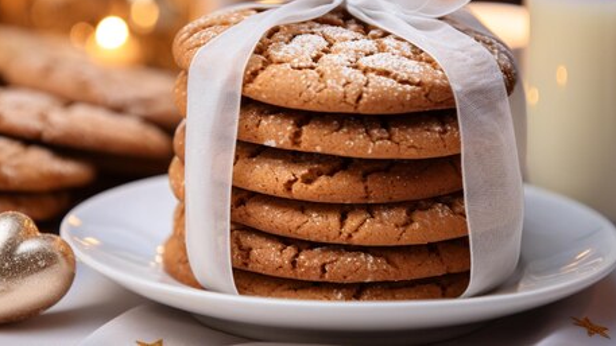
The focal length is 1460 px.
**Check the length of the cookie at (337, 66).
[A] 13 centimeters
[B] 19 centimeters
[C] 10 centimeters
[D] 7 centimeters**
C

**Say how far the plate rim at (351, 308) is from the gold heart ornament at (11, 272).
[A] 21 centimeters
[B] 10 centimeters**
B

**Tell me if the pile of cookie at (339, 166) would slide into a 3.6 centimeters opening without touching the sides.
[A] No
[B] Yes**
A

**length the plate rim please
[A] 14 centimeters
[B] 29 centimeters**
A

